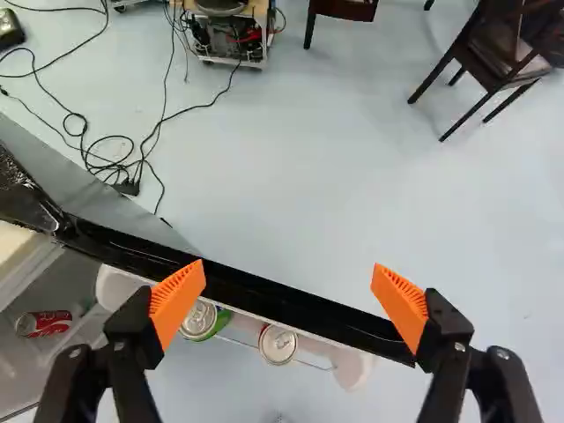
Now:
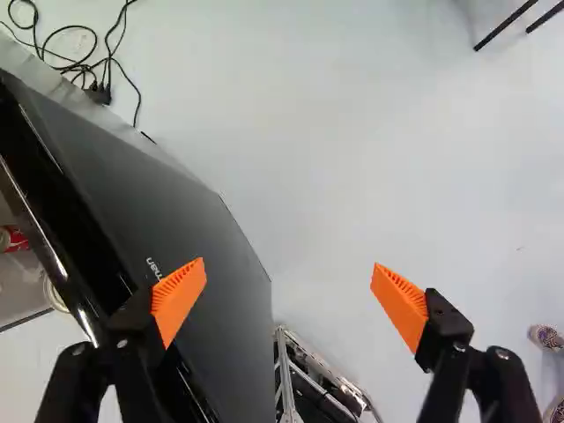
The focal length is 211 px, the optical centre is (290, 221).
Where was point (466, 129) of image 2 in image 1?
[445, 203]
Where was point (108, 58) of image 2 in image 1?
[141, 160]
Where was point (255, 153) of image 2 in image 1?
[258, 232]
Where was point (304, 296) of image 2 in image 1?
[308, 380]
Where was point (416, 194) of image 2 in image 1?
[410, 264]
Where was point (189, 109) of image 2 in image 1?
[204, 198]
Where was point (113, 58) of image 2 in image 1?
[145, 160]
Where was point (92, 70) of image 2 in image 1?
[126, 169]
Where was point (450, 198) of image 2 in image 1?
[444, 267]
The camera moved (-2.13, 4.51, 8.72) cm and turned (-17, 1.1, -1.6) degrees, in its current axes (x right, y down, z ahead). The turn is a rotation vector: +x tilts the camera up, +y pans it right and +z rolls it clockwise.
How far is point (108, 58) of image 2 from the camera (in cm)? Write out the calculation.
Match in image 1: (141, 160)
Lens distortion: too large to triangulate
Depth ~ 91.6 cm
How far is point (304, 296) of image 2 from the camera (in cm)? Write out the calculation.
Match in image 1: (308, 380)
Lens distortion: small
Without the rotation = (308, 380) rotated by (17, -1.1, 1.6) degrees = (299, 298)
Parallax in x = 299 - 304 = -5 px, too small to triangulate
Depth ~ 98.2 cm
